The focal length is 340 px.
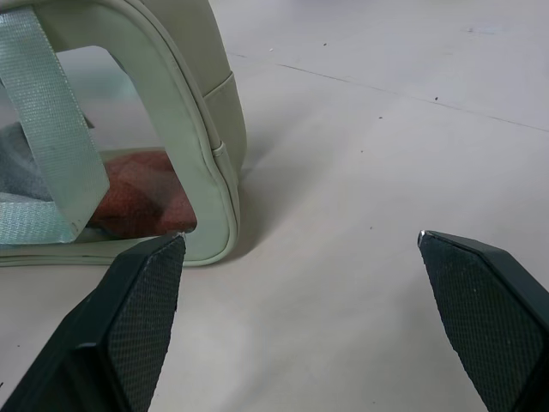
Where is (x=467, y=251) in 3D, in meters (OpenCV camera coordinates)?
(0.046, 0.011, 0.079)

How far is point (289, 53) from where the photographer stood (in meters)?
0.365

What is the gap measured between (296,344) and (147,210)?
0.388ft

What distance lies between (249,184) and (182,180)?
0.074m

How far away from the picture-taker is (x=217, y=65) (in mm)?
171

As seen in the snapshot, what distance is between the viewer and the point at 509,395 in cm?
6.5

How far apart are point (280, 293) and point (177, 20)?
0.134m

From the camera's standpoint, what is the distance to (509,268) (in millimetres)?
71

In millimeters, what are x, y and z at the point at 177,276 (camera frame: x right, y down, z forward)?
(-25, 19, 91)

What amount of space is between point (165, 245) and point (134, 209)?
0.134m

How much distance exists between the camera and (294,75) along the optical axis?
331 millimetres

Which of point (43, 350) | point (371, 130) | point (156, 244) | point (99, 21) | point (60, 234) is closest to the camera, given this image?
point (43, 350)

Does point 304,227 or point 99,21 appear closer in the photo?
point 99,21

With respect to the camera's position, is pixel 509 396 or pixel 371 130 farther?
pixel 371 130

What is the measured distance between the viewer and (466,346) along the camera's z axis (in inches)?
3.09

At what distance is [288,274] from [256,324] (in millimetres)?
32

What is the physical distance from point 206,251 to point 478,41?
320 millimetres

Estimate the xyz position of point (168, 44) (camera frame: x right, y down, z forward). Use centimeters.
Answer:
(-4.0, -6.3, 13.2)

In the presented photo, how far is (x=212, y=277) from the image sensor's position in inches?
7.55

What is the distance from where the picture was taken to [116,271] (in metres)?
0.071

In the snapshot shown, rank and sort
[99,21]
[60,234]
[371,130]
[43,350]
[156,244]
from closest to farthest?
1. [43,350]
2. [156,244]
3. [99,21]
4. [60,234]
5. [371,130]

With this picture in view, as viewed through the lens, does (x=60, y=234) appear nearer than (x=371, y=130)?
Yes

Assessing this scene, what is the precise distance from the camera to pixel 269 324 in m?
0.165
